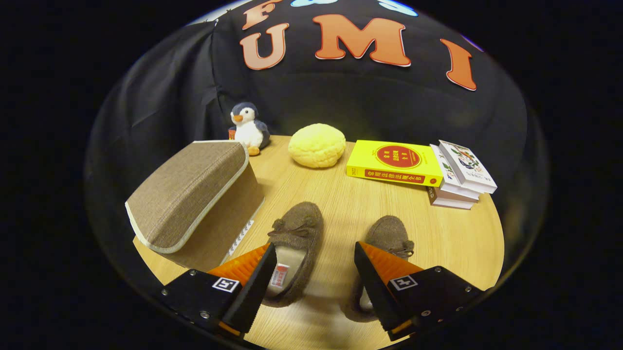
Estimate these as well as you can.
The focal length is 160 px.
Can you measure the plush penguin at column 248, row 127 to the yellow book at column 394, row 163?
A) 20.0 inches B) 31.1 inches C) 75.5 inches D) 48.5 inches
A
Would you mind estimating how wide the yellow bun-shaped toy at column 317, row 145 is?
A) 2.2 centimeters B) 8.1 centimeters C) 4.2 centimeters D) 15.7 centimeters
D
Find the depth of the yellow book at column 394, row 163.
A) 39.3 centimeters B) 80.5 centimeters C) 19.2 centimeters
A
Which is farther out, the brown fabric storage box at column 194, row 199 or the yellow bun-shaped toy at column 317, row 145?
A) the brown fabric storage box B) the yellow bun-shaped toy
B
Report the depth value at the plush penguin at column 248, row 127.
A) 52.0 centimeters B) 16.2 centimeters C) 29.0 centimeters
A
